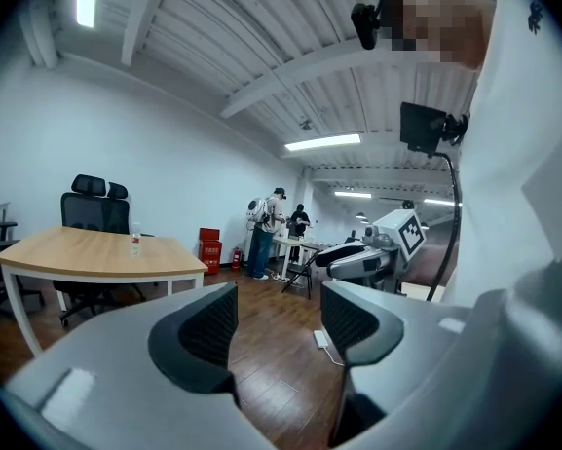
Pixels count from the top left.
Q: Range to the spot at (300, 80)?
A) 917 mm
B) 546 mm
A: A
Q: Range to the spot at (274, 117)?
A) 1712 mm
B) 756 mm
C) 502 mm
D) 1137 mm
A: A
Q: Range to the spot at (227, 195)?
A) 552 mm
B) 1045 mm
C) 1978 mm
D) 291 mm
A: C
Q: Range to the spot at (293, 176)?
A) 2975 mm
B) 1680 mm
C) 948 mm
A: A
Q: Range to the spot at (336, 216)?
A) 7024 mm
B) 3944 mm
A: B
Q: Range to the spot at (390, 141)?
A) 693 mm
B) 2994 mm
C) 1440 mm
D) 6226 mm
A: C
